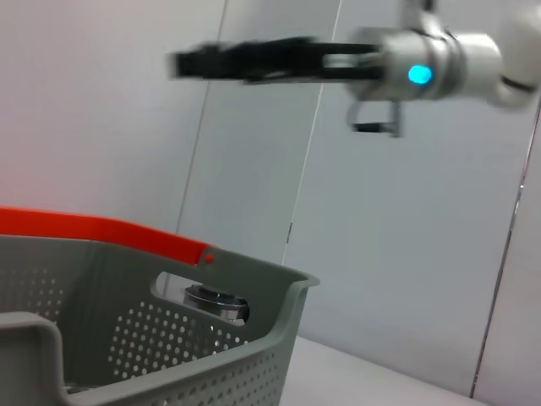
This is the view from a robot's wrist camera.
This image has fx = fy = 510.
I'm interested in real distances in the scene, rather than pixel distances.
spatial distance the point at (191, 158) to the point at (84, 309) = 255 mm
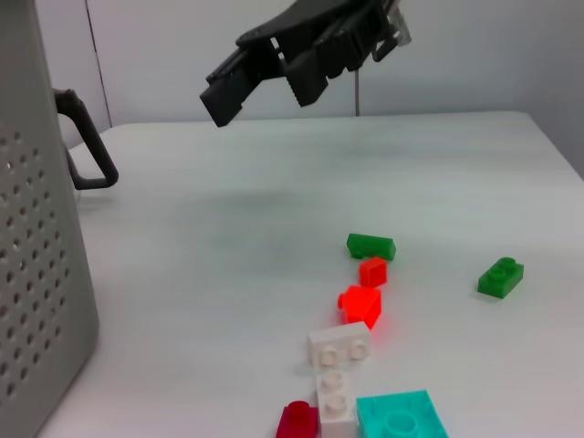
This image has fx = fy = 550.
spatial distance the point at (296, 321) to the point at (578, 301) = 164 mm
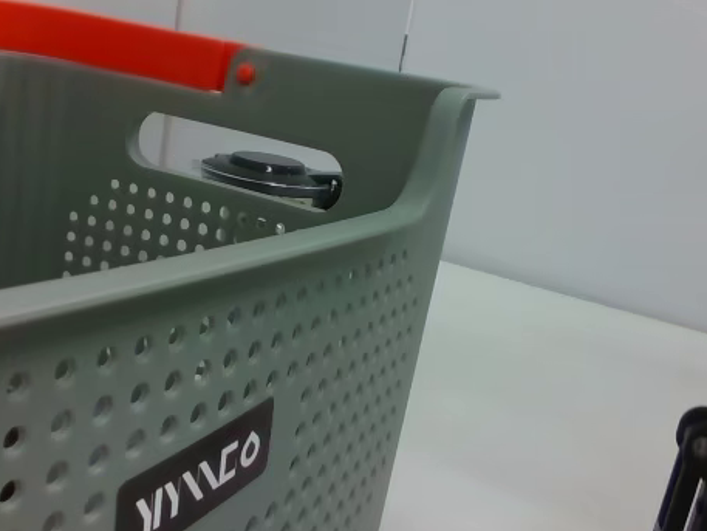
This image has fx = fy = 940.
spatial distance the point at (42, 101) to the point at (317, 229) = 260 mm
